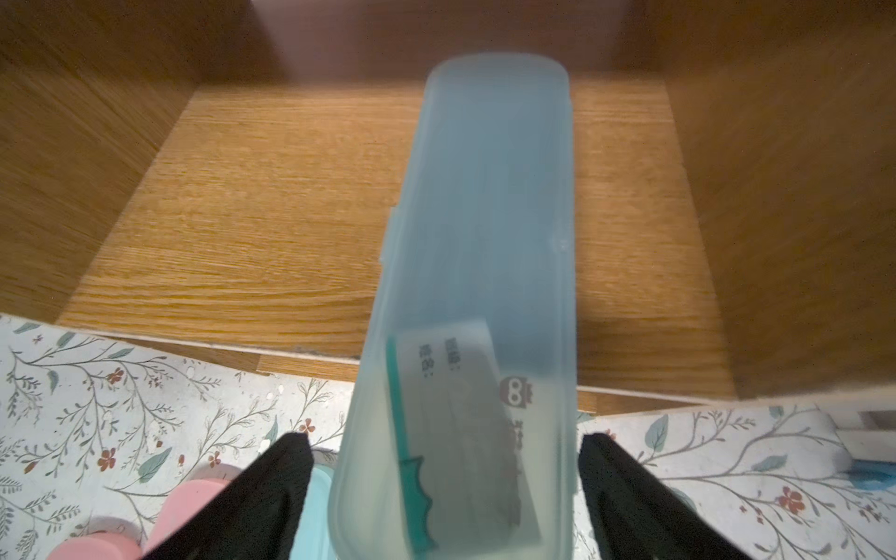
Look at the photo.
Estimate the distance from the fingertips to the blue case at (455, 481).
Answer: approx. 0.7 cm
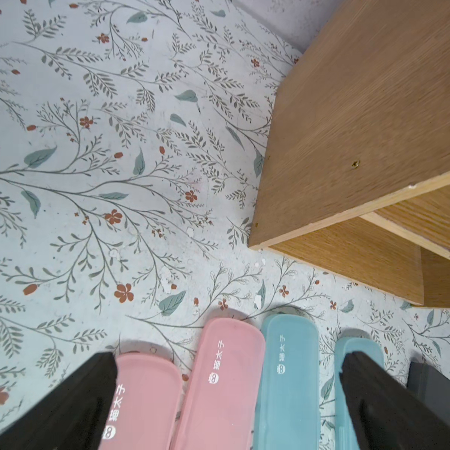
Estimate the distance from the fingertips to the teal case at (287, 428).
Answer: approx. 24.0 cm
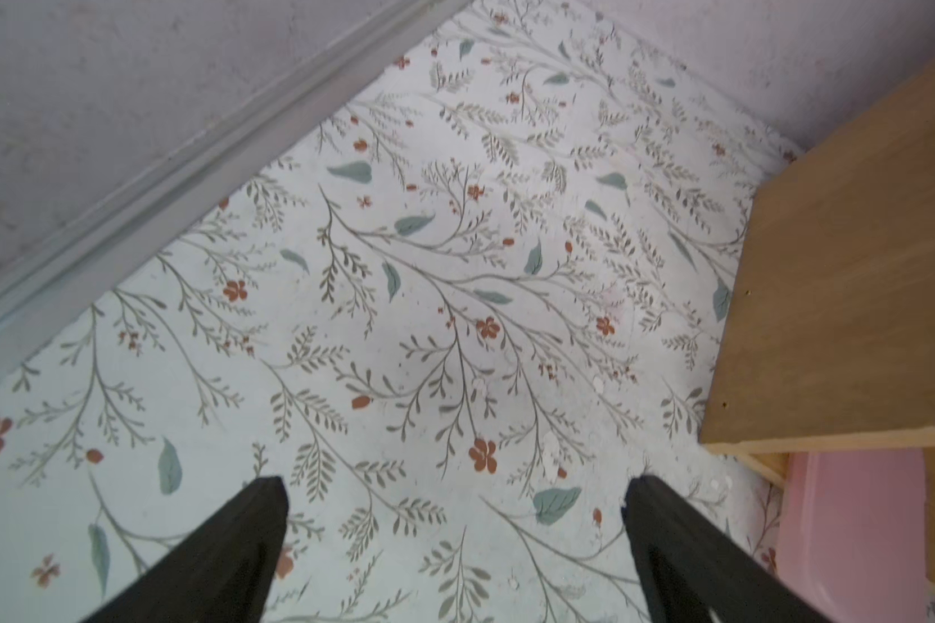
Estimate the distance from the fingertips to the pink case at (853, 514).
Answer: approx. 29.2 cm
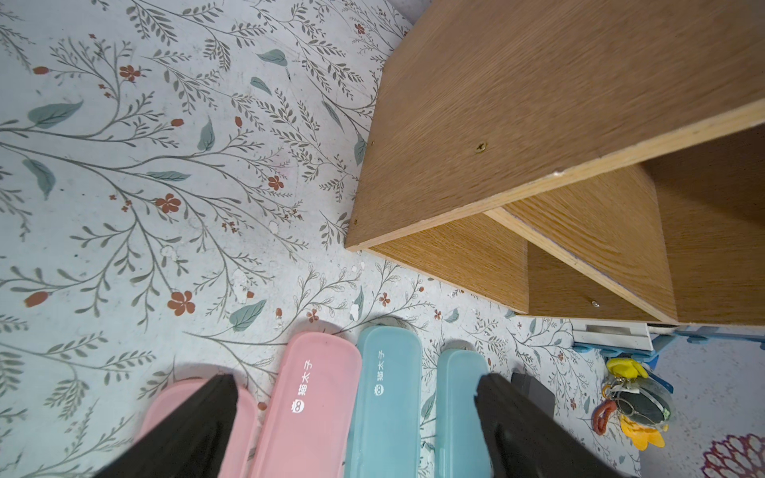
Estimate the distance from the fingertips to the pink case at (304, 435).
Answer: approx. 16.6 cm
